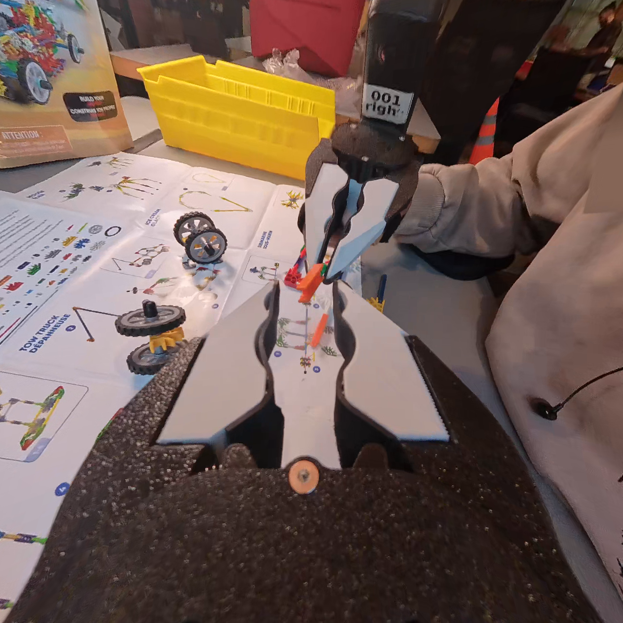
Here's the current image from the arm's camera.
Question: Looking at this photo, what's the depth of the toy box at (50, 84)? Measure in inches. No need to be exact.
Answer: 13 in

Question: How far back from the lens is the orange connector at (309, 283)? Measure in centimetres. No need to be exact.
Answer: 17 cm

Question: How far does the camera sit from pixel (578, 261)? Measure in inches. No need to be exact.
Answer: 9 in

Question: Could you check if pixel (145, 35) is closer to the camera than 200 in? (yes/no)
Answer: yes

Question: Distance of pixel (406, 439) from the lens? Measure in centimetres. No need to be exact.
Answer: 6 cm

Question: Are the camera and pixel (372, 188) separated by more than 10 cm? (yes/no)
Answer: yes

